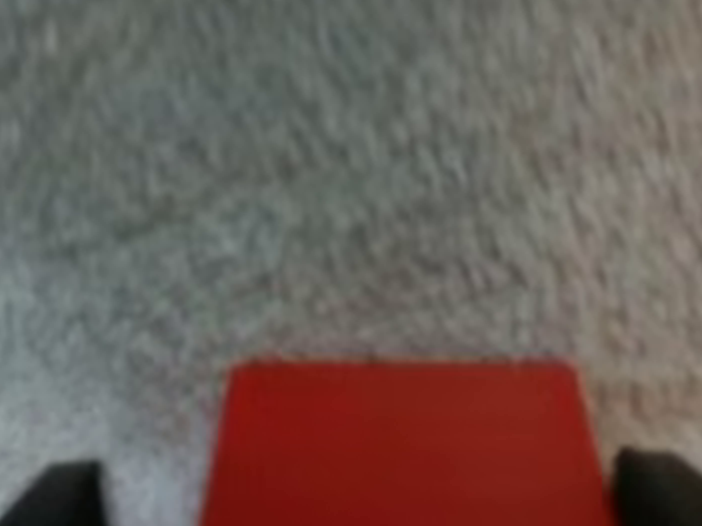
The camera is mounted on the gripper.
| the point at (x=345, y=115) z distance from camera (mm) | 128 |
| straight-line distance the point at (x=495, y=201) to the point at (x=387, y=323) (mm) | 19 |
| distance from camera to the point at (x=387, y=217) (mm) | 133 |
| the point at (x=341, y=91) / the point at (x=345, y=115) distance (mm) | 3 |
